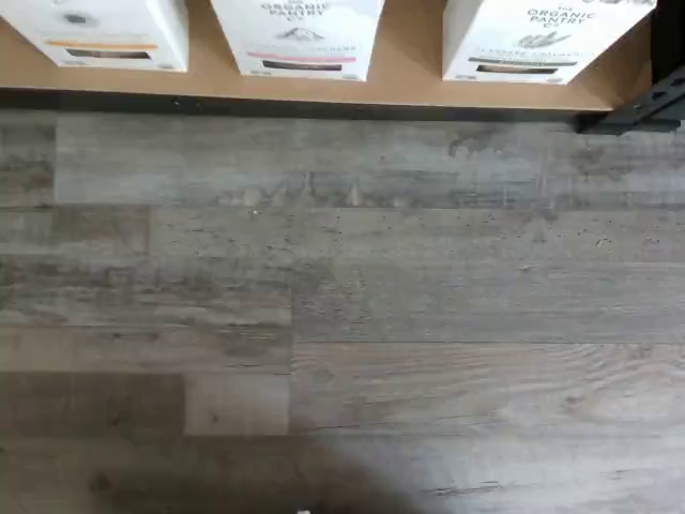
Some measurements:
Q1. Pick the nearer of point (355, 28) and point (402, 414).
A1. Point (355, 28)

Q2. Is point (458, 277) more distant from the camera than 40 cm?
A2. Yes

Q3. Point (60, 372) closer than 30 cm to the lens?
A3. No

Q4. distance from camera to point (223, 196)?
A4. ~68.0 cm

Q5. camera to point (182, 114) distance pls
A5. ~68.0 cm

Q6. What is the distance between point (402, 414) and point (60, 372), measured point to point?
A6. ~35.4 cm

